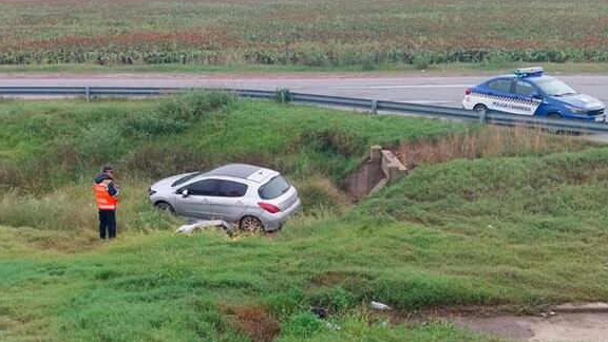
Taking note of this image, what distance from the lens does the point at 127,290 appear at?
36.4 feet

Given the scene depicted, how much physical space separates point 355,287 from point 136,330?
3.42 meters

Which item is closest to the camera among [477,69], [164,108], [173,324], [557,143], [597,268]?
[173,324]

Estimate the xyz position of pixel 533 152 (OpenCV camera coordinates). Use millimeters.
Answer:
(5165, -418, 17717)

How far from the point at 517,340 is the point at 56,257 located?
25.7ft

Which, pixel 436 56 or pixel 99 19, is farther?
pixel 99 19

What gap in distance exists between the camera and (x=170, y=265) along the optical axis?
11807mm

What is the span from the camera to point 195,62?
35.7 metres

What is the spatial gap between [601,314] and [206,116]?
1380cm

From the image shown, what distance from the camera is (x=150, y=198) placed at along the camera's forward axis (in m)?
17.2

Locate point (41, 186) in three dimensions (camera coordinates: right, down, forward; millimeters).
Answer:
(-6931, 405, 20357)

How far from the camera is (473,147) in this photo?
18.1 meters

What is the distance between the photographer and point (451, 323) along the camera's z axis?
34.1 ft

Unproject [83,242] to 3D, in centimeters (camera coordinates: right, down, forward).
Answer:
(-415, 134, 1455)

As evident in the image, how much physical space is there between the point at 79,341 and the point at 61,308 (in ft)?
4.56

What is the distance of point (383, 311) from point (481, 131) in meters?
9.11

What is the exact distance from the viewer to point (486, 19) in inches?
2258

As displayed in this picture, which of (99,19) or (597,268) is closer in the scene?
(597,268)

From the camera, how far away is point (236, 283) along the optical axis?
11.2 metres

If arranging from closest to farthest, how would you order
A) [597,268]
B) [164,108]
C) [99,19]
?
1. [597,268]
2. [164,108]
3. [99,19]

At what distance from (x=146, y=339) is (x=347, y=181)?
35.3 feet

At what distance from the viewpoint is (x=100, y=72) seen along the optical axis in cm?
3357

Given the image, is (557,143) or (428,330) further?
(557,143)
